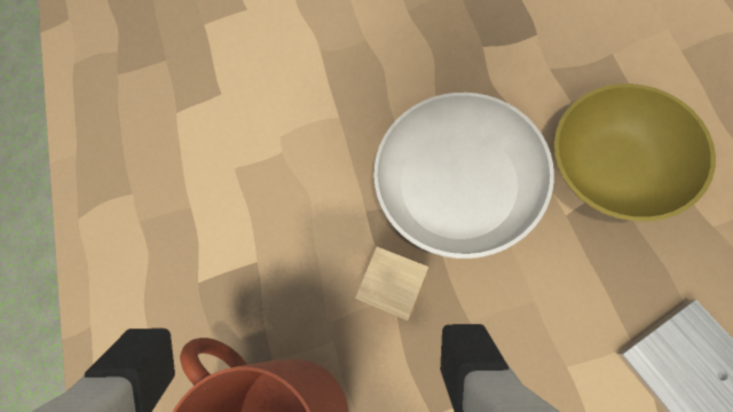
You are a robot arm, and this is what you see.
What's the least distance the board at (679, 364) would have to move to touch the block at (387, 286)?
0.135 m

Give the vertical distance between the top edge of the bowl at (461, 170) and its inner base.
0.028 m

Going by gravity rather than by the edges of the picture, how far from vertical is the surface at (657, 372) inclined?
90 degrees

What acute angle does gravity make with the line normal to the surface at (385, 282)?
0 degrees

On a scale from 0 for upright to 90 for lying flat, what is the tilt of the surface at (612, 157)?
90 degrees

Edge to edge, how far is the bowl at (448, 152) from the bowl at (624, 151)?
0.005 m

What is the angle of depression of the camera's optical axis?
72 degrees

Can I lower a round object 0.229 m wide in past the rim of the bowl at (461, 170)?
no

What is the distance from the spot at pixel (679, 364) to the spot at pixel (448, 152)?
0.207 m

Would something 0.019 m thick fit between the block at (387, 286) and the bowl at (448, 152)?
no

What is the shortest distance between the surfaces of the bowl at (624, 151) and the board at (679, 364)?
0.058 m

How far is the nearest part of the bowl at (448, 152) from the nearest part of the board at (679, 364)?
0.098 m

